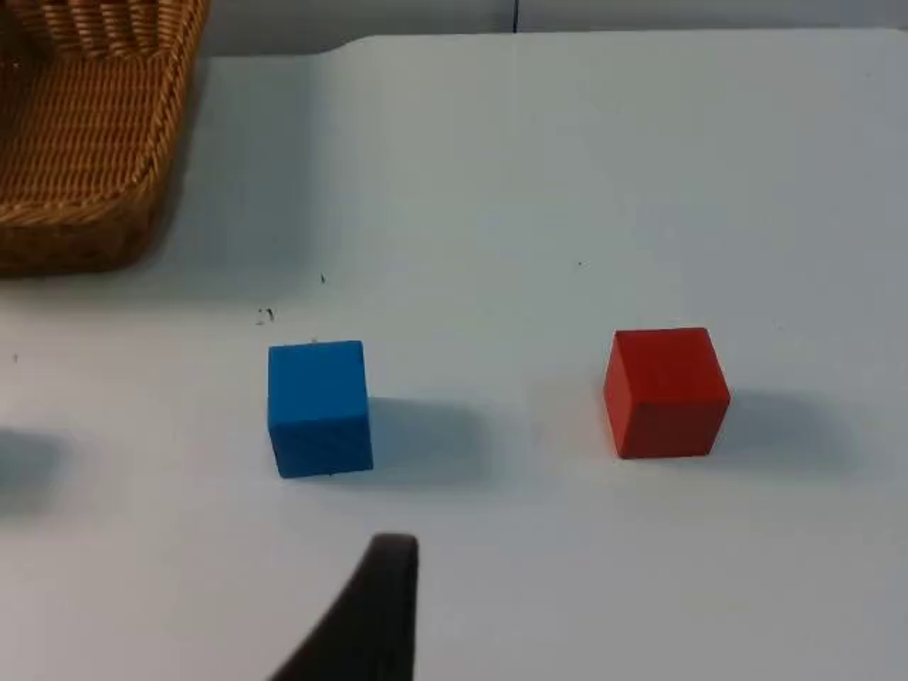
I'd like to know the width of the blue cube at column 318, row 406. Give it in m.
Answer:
0.049
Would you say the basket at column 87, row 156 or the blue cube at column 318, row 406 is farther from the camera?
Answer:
basket
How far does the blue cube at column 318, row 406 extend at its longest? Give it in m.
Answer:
0.069
